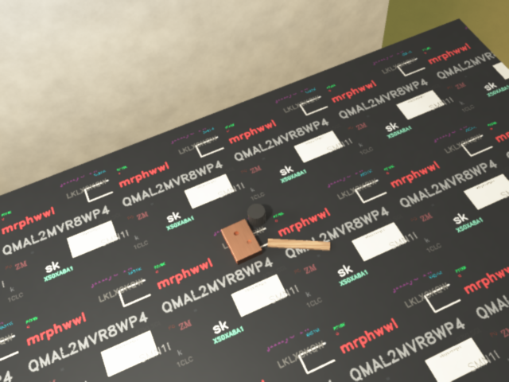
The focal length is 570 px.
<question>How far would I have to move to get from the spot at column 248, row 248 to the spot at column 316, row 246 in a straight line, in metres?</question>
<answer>0.104</answer>
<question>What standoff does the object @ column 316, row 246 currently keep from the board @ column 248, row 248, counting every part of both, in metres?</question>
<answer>0.012</answer>
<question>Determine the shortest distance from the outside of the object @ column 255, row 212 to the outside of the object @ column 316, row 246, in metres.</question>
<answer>0.027</answer>
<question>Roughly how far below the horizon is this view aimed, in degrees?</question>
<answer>58</answer>
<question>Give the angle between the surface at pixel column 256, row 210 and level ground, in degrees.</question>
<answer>0</answer>
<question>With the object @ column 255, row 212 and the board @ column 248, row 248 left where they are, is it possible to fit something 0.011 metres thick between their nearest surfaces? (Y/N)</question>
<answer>N</answer>
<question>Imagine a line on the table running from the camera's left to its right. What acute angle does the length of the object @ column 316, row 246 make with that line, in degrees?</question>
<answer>5</answer>
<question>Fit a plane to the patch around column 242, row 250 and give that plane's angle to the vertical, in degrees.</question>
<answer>90</answer>
